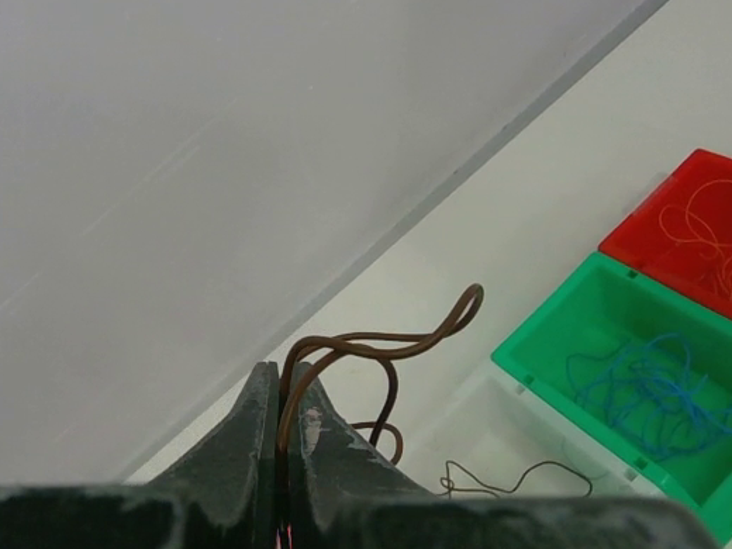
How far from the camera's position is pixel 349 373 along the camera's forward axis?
601 mm

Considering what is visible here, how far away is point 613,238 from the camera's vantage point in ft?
1.635

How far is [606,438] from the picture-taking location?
1.362ft

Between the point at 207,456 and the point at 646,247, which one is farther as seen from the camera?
the point at 646,247

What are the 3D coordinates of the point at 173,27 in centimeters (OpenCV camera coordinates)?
(-14.2, -18.2, 43.9)

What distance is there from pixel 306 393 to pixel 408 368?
472mm

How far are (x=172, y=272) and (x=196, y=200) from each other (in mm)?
73

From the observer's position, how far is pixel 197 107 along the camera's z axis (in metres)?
0.482

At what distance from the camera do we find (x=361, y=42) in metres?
0.547

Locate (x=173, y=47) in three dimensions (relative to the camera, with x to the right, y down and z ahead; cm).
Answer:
(-14.4, -17.0, 44.6)

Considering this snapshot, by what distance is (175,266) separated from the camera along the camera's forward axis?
0.546 metres

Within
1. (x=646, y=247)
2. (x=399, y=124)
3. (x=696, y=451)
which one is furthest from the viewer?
(x=399, y=124)

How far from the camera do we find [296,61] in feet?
1.698

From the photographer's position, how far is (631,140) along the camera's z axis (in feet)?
2.123

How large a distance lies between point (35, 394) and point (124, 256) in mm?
156

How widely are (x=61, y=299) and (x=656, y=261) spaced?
0.480m

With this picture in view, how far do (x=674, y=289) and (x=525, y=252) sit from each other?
0.170m

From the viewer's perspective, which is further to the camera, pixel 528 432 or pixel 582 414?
pixel 528 432

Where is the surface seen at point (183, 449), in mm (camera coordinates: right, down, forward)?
(-192, 184, 614)

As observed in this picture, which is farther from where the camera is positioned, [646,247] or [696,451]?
[646,247]

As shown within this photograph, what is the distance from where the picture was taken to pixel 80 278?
492 millimetres

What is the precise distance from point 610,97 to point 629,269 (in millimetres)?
285

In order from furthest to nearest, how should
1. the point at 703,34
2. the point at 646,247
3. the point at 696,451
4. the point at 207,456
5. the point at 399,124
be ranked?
the point at 703,34
the point at 399,124
the point at 646,247
the point at 696,451
the point at 207,456
